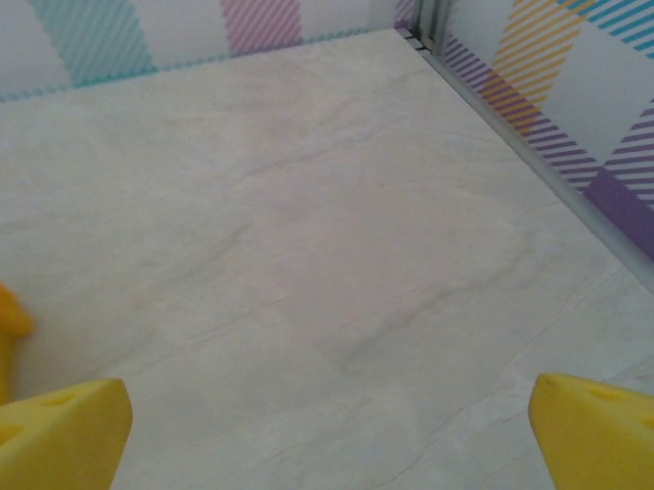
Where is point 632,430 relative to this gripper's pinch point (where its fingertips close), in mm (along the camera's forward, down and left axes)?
(-28, -5, -49)

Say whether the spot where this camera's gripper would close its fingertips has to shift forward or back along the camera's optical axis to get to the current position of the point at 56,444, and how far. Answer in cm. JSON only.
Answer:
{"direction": "back", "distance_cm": 2.3}

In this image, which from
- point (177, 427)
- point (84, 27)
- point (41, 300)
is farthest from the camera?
point (84, 27)

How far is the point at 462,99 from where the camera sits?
1.293 ft

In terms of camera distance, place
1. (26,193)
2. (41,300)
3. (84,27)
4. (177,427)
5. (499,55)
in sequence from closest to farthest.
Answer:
(177,427) < (41,300) < (26,193) < (84,27) < (499,55)

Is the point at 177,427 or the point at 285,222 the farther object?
the point at 285,222

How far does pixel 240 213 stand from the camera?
30.7cm

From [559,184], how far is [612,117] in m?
0.066

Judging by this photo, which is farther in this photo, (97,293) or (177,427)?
(97,293)

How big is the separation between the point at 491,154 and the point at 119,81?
0.381m

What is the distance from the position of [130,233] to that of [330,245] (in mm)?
149

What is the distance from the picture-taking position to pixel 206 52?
1.507 feet

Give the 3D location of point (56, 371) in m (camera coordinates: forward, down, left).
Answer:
(0.233, 0.073, 0.156)

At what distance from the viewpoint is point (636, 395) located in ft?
0.250

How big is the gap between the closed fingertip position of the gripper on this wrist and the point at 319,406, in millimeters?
138

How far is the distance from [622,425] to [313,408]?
17.4 centimetres

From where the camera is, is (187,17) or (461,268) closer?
(461,268)

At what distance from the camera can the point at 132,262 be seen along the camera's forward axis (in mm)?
280

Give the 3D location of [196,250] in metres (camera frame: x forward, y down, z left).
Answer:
(0.286, 0.003, 0.089)

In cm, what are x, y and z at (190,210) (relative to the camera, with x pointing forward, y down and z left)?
(30.8, -2.7, 10.1)

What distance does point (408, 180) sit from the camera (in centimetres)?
32.7

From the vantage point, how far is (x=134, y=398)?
0.224 meters

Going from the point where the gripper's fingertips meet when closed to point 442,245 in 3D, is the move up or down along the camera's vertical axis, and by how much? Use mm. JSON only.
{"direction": "up", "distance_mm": 36}

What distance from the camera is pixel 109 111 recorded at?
0.387 meters

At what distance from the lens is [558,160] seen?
0.399m

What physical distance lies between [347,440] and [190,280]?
0.469ft

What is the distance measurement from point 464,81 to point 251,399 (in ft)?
1.503
